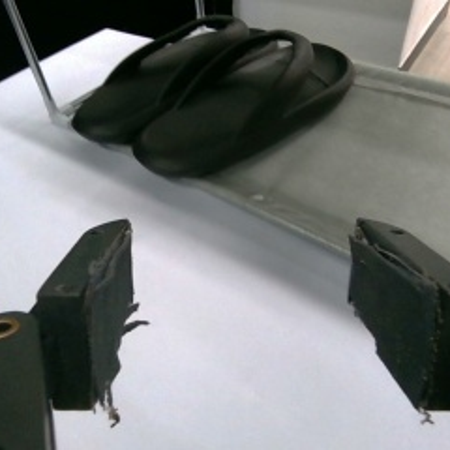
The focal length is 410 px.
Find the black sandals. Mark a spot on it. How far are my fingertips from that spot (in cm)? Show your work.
Where the fingertips would meet: pixel (239, 248), depth ≈ 11.2 cm
Black sandals: pixel (214, 89), depth ≈ 41.2 cm
Ahead = object depth - fingertip depth = 41.2 - 11.2 = 30.0 cm
Right of the fingertips ≈ -0.1 cm
Down from the fingertips ≈ -14.4 cm
Straight-line distance = sqrt(ahead^2 + right^2 + down^2) = sqrt(30.0^2 + (-0.1)^2 + (-14.4)^2) = 33.3 cm
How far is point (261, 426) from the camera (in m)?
0.222
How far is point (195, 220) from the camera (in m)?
0.334
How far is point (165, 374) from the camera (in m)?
0.249
